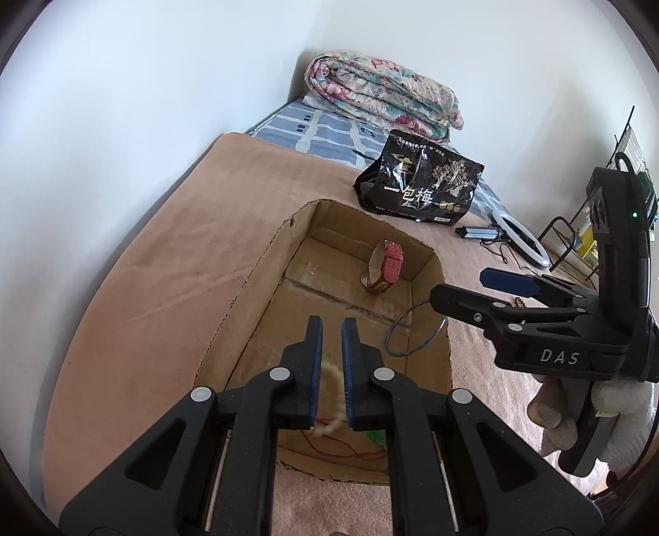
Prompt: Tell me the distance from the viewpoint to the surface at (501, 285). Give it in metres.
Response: The depth is 0.188 meters.

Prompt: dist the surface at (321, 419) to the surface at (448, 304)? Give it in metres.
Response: I'd say 0.134 meters.

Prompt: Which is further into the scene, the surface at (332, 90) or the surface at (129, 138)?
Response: It would be the surface at (332, 90).

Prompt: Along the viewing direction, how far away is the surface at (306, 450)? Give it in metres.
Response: Maybe 0.157 meters.

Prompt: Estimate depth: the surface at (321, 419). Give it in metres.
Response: 0.177 meters or so.

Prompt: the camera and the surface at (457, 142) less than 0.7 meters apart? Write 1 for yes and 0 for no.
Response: 0

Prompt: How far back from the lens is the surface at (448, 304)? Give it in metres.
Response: Its depth is about 0.139 meters.

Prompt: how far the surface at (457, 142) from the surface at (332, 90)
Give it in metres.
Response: Roughly 1.032 meters in a straight line.

